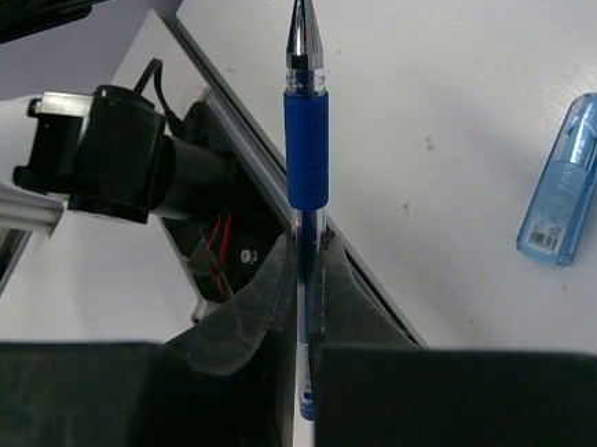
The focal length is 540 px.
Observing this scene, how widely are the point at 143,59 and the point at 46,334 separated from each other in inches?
13.85

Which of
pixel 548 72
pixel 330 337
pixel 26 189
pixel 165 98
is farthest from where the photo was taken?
pixel 165 98

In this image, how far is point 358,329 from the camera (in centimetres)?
8.5

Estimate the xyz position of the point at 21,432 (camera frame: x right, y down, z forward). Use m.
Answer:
(-0.016, 0.012, 0.033)

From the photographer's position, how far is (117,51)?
64.6 centimetres

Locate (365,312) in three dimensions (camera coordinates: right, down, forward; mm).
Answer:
(11, 15, 92)

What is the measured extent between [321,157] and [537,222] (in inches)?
6.45

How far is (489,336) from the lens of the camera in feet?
0.899

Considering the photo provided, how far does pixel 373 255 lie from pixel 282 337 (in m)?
0.258

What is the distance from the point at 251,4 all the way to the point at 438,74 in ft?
0.788

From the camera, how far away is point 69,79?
64.6 centimetres

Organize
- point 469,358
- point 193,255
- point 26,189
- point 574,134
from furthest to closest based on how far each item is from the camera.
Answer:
point 193,255 > point 26,189 > point 574,134 > point 469,358

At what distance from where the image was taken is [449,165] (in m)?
0.307

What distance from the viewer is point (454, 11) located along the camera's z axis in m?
0.321

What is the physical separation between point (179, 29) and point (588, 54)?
1.483 ft

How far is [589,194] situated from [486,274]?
0.219 ft

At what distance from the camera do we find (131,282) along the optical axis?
550 millimetres

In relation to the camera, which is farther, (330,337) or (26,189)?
(26,189)

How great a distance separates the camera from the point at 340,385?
0.033 metres

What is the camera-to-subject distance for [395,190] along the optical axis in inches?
13.07

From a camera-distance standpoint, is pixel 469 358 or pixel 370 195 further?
pixel 370 195

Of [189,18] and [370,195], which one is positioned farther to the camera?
[189,18]

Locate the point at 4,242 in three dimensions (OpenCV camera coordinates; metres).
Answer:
(-0.462, 0.029, 0.880)
